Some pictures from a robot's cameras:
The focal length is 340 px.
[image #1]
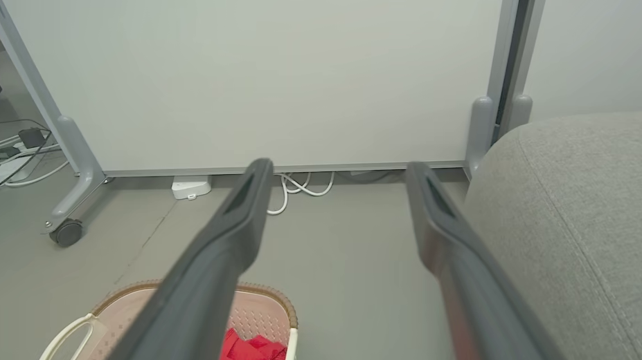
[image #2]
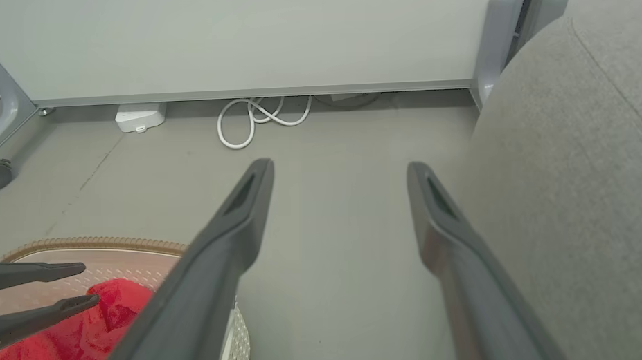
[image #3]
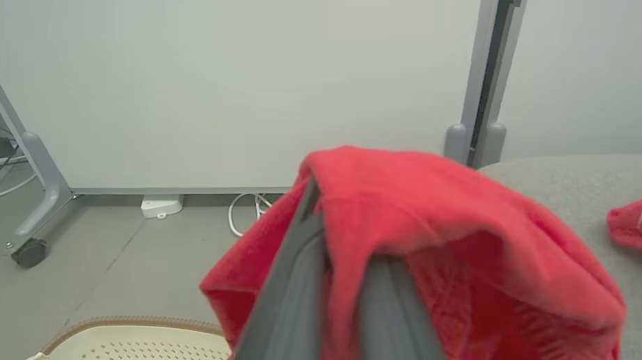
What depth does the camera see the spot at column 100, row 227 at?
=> 88.0 cm
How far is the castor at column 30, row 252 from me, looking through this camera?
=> 78.3 cm
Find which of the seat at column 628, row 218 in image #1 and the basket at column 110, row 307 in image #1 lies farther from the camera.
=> The basket
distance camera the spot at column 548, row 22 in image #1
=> 56.5 cm
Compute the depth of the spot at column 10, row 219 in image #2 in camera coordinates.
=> 63.1 cm
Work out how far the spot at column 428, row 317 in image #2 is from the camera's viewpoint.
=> 43.5 cm
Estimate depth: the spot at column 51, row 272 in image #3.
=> 77.9 cm
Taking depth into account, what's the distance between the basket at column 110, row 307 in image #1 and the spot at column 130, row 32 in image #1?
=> 50.8 cm
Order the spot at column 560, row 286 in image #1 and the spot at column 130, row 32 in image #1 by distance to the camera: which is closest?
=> The spot at column 560, row 286 in image #1
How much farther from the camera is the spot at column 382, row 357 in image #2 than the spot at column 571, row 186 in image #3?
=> 7.6 cm
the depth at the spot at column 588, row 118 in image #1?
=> 37.8 cm
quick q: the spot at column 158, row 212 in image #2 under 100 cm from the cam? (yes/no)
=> Yes
